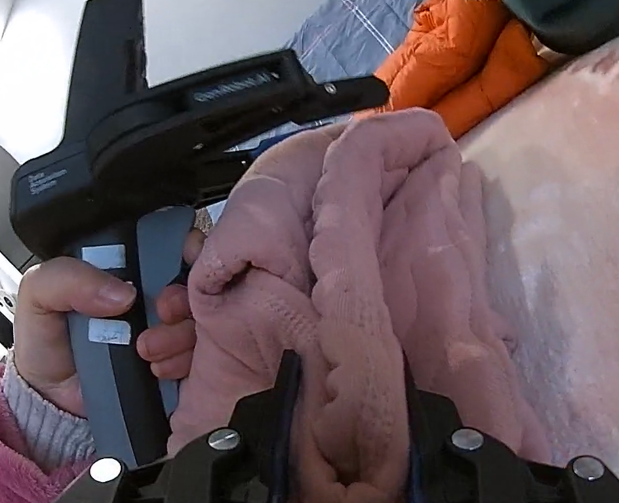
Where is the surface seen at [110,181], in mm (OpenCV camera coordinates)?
(-68, -24, 125)

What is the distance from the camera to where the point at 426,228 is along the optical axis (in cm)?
15.8

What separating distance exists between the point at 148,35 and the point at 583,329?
175.5cm

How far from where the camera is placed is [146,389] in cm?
15.2

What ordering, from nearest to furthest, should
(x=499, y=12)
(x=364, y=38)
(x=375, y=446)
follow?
(x=375, y=446), (x=499, y=12), (x=364, y=38)

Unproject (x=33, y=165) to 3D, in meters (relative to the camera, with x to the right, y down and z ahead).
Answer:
(-0.104, -0.032, 0.123)

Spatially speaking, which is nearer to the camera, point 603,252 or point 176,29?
point 603,252

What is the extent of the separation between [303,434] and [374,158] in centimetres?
10.8

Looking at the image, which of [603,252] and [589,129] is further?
[589,129]

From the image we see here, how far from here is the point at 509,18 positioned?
0.921 ft

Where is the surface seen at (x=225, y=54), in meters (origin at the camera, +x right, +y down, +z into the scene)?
(-0.330, -0.736, 1.375)

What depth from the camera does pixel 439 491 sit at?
66 mm

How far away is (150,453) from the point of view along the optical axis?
5.71 inches

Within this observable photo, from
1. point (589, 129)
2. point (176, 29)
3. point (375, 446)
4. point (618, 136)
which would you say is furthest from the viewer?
point (176, 29)

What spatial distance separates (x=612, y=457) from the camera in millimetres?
85

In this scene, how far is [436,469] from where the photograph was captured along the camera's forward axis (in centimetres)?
7.1

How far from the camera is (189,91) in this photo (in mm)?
125

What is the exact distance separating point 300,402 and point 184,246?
9.2 cm

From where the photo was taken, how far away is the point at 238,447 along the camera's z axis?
77 mm

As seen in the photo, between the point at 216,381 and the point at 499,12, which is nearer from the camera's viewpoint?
the point at 216,381

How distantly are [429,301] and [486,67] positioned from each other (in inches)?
10.32

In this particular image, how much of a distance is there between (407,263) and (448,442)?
0.263 ft

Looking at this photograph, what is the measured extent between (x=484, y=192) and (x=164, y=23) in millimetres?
1585
